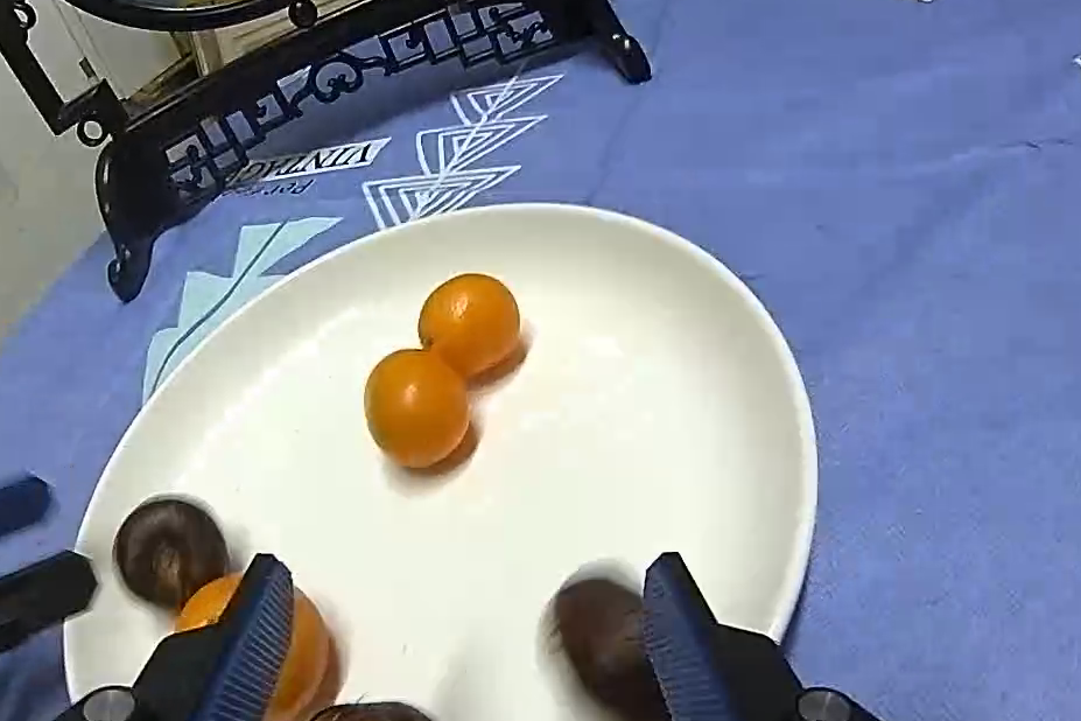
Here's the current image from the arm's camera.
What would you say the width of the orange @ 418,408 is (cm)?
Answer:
3.4 cm
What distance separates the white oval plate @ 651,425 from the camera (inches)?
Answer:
8.7 in
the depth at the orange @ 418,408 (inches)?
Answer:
8.9 in
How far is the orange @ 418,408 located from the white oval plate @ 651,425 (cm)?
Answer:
7.4 cm
